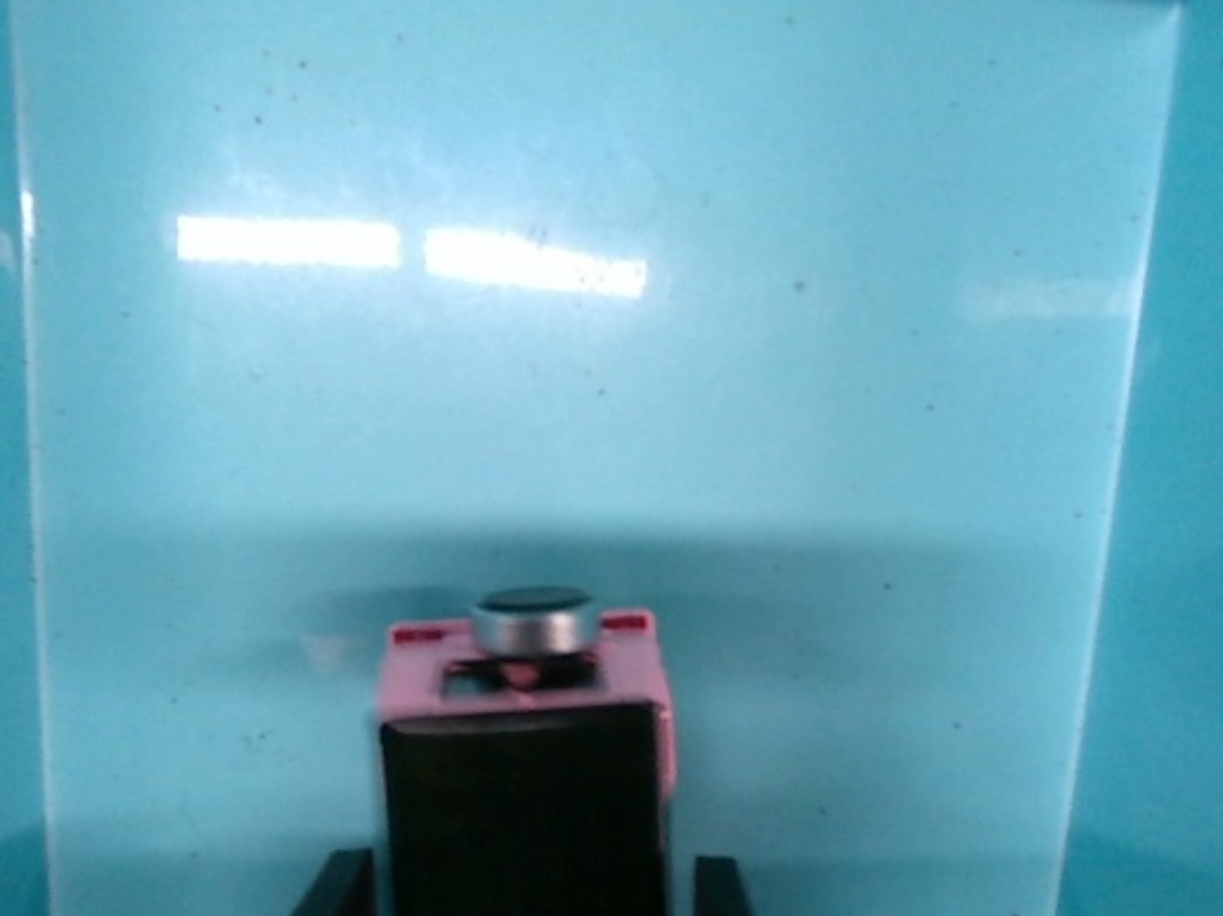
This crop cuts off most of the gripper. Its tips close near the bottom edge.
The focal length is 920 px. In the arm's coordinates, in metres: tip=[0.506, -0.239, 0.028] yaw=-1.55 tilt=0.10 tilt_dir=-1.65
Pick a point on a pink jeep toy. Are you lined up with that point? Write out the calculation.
Pink jeep toy: pixel (521, 902)
Going straight down, the gripper lands at: (539, 905)
Offset right in the picture ≈ -0.003 m
Offset up in the picture ≈ 0.016 m
Picture right, in the arm's axes = (cos(yaw), sin(yaw)) = (cos(-1.55), sin(-1.55)) = (0.021, -1.000)
Picture up, in the arm's axes = (-sin(yaw), cos(yaw)) = (1.000, 0.021)
Move = offset right × picture right + offset up × picture up = -0.003 × (0.021, -1.000) + 0.016 × (1.000, 0.021) = (0.016, 0.003) m
Goal = tip + move = (0.506, -0.239) + (0.016, 0.003) = (0.522, -0.236) m
Length of the move = √(0.016² + 0.003²) = 0.016 m
Lined up (within 0.02 m)? 0.016 < 0.02, so yes
